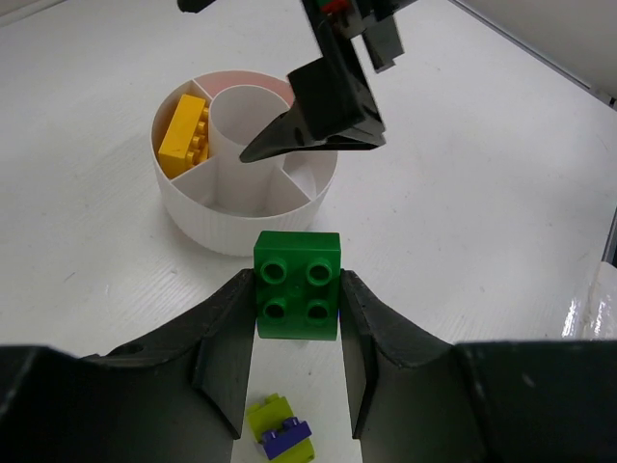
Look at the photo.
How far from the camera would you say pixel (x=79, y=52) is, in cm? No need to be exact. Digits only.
41
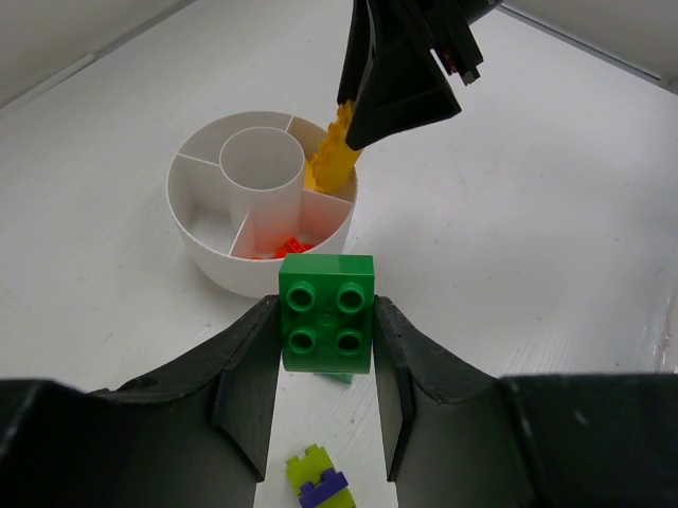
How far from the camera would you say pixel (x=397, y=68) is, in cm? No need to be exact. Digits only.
24
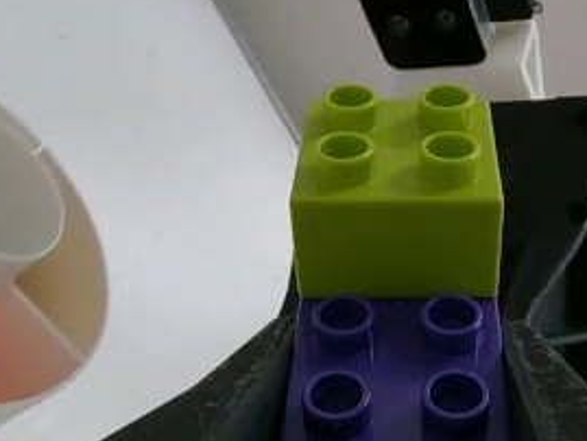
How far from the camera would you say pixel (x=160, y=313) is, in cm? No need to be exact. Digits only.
56
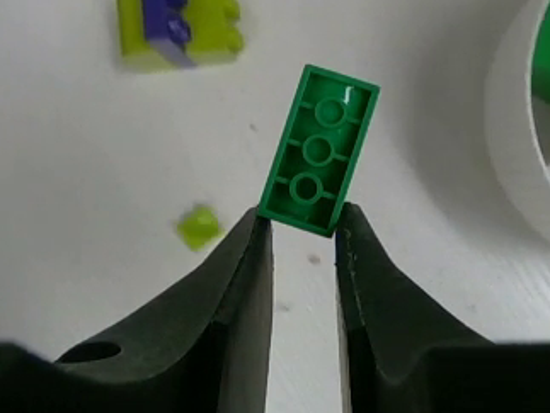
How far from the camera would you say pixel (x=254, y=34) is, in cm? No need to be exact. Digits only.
33
